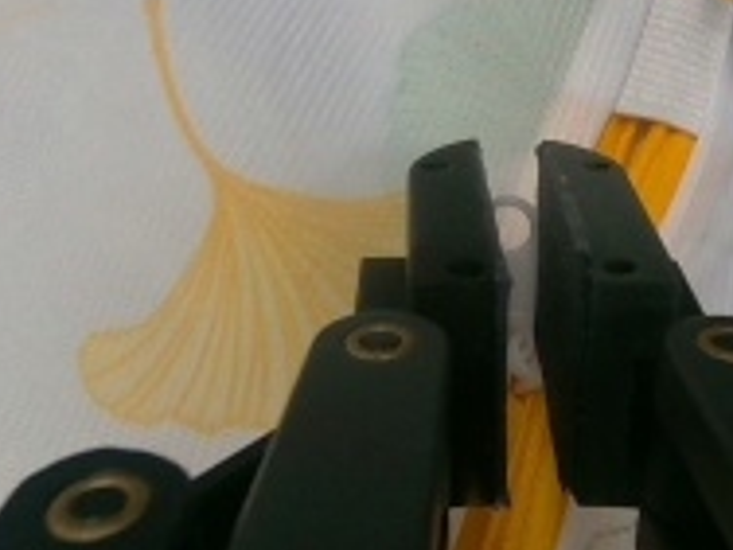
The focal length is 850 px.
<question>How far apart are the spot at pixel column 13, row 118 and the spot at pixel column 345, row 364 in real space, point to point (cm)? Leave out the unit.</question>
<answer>7.9</answer>
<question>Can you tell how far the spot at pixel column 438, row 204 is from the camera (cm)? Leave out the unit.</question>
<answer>7.8</answer>
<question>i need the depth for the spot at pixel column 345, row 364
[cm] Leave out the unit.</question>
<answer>6.1</answer>
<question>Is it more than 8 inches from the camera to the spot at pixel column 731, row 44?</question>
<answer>no</answer>
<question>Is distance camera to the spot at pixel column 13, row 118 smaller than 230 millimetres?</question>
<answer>yes</answer>
